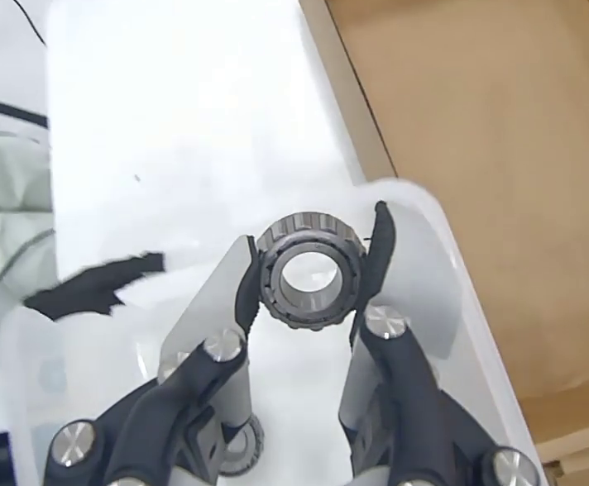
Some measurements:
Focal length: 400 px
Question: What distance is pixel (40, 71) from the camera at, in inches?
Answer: about 38.9 in

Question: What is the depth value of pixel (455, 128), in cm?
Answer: about 25.2 cm

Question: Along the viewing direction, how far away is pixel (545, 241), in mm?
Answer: about 230 mm

